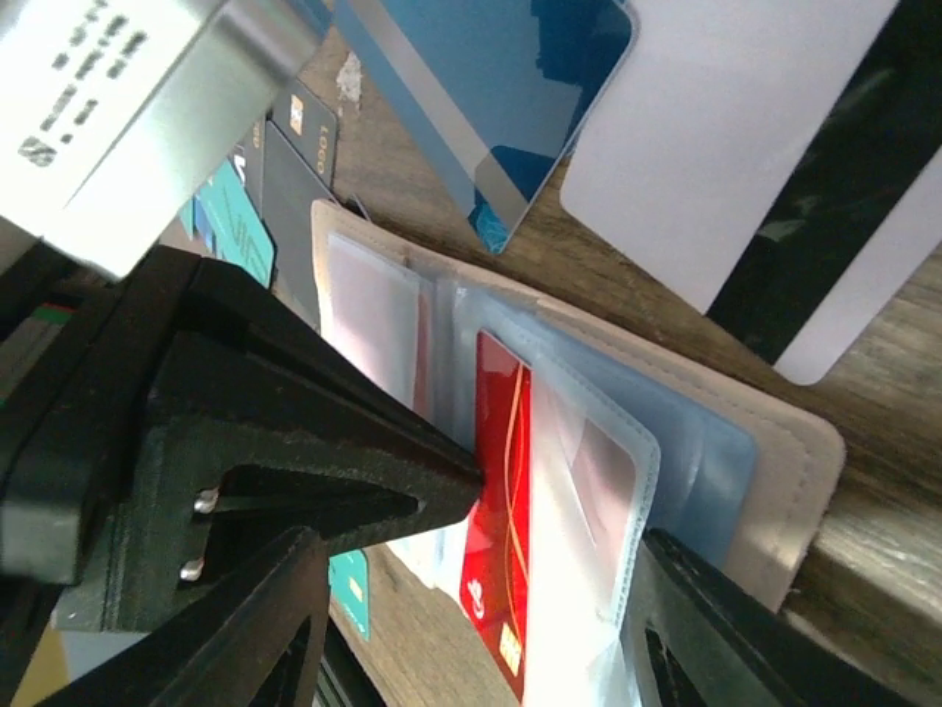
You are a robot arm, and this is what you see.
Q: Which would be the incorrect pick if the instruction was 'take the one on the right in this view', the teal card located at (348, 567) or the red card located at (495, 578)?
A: the teal card
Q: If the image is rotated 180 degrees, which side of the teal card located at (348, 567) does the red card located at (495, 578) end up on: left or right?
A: left
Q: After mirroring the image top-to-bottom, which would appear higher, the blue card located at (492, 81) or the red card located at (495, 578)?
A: the red card
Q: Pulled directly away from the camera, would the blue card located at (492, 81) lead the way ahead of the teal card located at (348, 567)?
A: no
